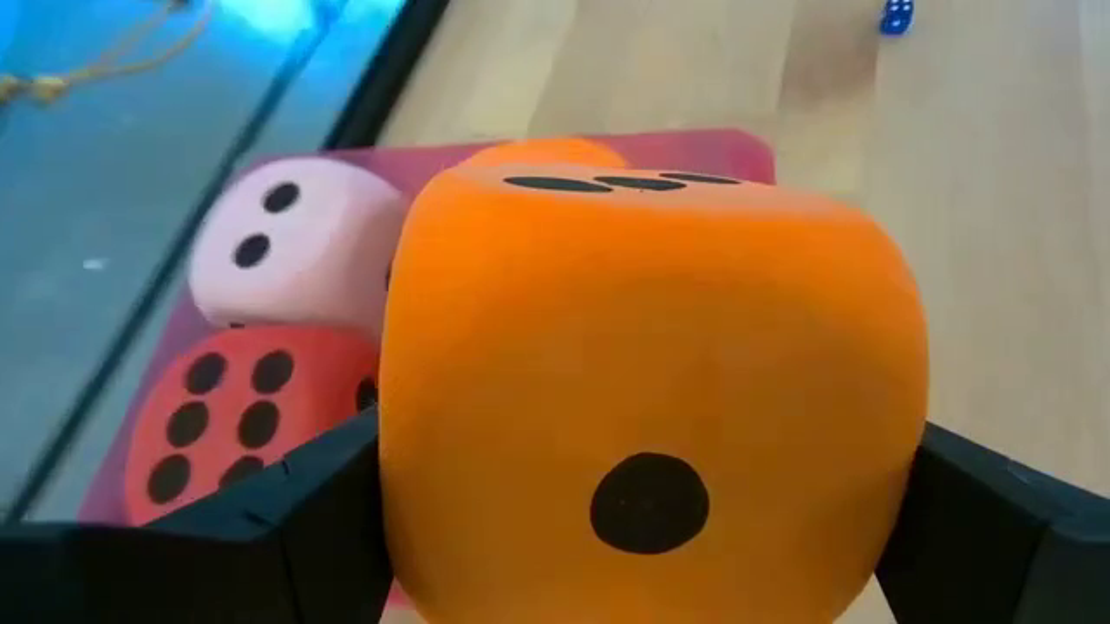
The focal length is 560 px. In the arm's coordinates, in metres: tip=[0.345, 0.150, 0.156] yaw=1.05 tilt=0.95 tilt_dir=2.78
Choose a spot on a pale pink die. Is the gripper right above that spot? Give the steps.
Pale pink die: at (287, 234)
Going straight down, the gripper lands at: (611, 415)
Error right in the image ≈ -0.133 m
Error up in the image ≈ 0.109 m
Image right, in the arm's axes = (cos(yaw), sin(yaw)) = (cos(1.05), sin(1.05)) = (0.498, 0.867)
Image up, in the arm's axes = (-sin(yaw), cos(yaw)) = (-0.867, 0.498)
Move = error right * image right + error up * image up = -0.133 * (0.498, 0.867) + 0.109 * (-0.867, 0.498) = (-0.161, -0.061) m
New position = tip + move = (0.345, 0.150) + (-0.161, -0.061) = (0.184, 0.089) m
Length of the move = sqrt((-0.161)^2 + (-0.061)^2) = 0.172 m
Lined up (within 0.02 m)? 0.172 >= 0.02, so no
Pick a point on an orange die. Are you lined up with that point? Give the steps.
Orange die: at (651, 382)
Going straight down, the gripper lands at: (611, 415)
Error right in the image ≈ 0.010 m
Error up in the image ≈ -0.013 m, ignoring height (the point only appears above the landing spot because of the viewpoint)
Image right, in the arm's axes = (cos(yaw), sin(yaw)) = (cos(1.05), sin(1.05)) = (0.498, 0.867)
Image up, in the arm's axes = (-sin(yaw), cos(yaw)) = (-0.867, 0.498)
Move = error right * image right + error up * image up = 0.010 * (0.498, 0.867) + (-0.013) * (-0.867, 0.498) = (0.016, 0.002) m
New position = tip + move = (0.345, 0.150) + (0.016, 0.002) = (0.361, 0.152) m
Length of the move = sqrt(0.016^2 + 0.002^2) = 0.016 m
Lined up (within 0.02 m)? 0.016 < 0.02, so yes
